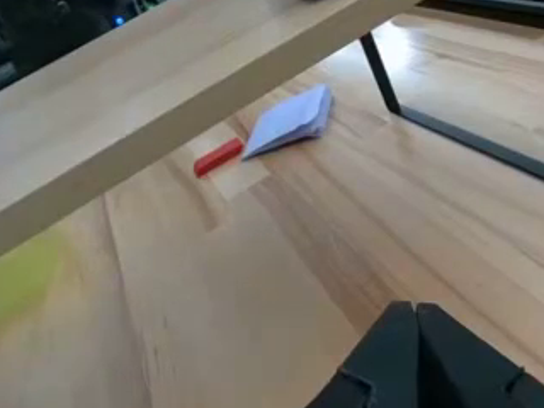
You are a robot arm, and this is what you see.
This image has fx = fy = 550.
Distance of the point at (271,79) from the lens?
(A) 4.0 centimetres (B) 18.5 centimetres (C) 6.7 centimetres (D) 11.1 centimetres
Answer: (B) 18.5 centimetres
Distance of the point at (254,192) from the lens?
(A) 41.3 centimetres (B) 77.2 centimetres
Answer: (A) 41.3 centimetres
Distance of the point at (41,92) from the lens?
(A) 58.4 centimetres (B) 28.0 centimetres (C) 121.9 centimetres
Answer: (B) 28.0 centimetres
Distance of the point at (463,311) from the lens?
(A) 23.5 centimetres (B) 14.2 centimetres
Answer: (A) 23.5 centimetres
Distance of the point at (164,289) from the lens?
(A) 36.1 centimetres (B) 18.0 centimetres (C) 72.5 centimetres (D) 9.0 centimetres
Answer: (A) 36.1 centimetres
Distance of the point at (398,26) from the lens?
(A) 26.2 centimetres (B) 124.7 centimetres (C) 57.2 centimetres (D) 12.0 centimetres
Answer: (C) 57.2 centimetres
